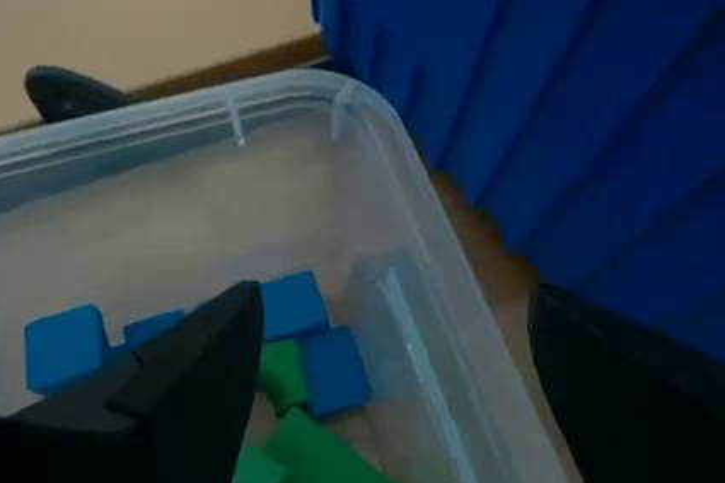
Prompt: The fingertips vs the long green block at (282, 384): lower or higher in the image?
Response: higher

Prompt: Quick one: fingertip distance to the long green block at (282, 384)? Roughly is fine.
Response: 16 cm

